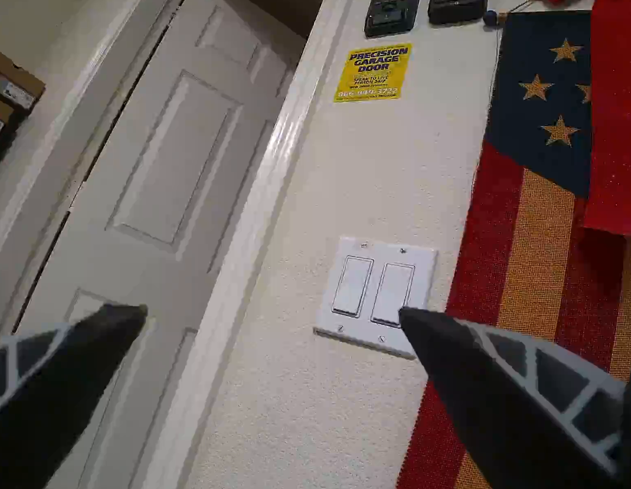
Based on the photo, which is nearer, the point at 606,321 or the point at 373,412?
the point at 606,321

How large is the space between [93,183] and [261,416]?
94.0 cm

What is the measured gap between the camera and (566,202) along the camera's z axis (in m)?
0.382

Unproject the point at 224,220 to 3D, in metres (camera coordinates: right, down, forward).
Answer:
(-0.303, -0.077, 1.325)

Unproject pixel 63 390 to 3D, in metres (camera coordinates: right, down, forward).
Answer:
(-0.051, 0.031, 0.075)

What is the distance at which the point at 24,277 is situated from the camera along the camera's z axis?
975 mm

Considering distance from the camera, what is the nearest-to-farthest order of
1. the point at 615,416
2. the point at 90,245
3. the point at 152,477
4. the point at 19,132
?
the point at 615,416, the point at 152,477, the point at 90,245, the point at 19,132

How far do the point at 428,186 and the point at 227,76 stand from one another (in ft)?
3.678

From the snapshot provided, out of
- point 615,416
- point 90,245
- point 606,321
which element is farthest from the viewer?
point 90,245

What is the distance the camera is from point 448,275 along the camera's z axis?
411 mm

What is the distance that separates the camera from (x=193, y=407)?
1.527 feet

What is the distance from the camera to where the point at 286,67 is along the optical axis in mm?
1498

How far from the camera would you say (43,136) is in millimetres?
1042

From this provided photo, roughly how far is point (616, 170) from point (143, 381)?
1224 millimetres

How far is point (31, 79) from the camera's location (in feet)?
3.857

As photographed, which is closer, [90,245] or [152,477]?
[152,477]

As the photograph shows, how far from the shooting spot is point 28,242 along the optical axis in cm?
97.6

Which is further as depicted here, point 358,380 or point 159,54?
point 159,54

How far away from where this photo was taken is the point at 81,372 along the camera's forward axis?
81mm

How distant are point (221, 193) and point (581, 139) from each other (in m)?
1.100

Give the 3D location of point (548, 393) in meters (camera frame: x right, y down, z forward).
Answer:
(0.044, 0.028, 0.074)

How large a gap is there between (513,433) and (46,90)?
5.154 ft

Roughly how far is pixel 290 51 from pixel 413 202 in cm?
129.7
